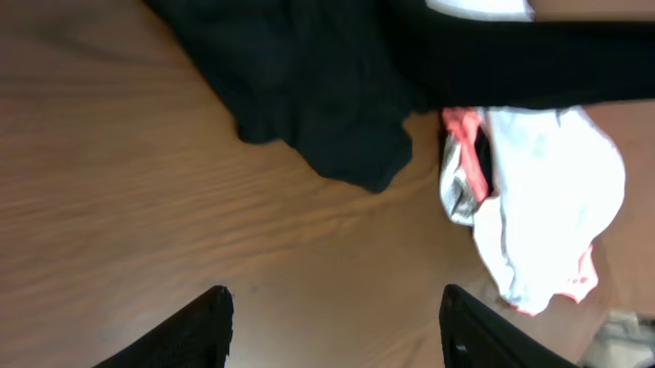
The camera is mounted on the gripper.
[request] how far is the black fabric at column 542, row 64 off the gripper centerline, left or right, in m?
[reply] right: 0.189 metres
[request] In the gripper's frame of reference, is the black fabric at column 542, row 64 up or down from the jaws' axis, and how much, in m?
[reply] up: 0.039 metres
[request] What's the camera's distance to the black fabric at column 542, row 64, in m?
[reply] 0.292 metres
